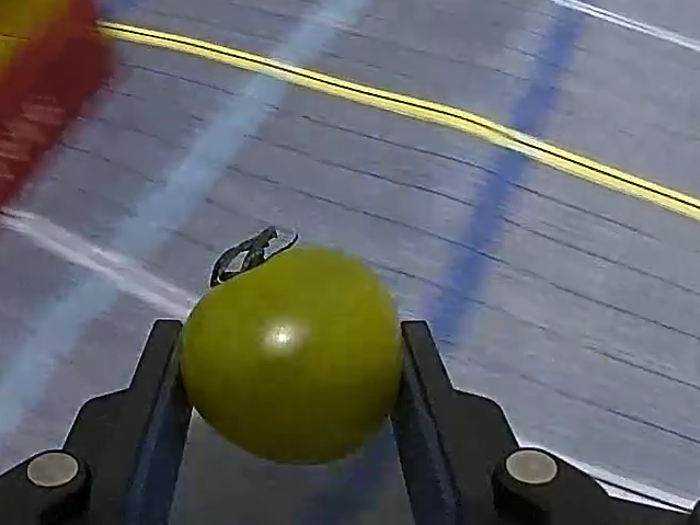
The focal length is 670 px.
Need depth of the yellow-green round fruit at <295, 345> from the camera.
The camera is separated from the yellow-green round fruit at <295, 345> by 9.7 centimeters.

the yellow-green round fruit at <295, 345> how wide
A grasp on the yellow-green round fruit at <295, 345> requires a jaw opening of about 3.6 centimeters.

